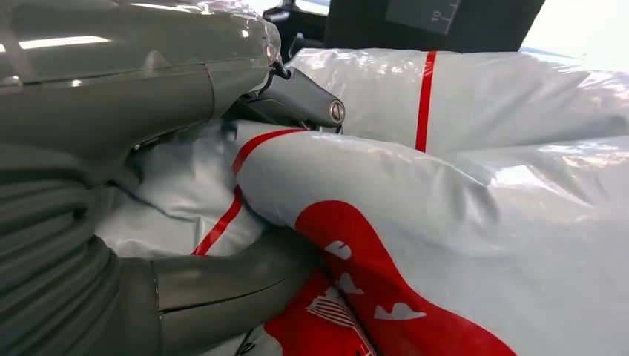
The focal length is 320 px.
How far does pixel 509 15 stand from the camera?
0.736ft

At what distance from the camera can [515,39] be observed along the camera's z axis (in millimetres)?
232

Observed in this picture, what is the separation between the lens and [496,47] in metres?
0.24

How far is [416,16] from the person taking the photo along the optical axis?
24.3 cm

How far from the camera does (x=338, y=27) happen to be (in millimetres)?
269
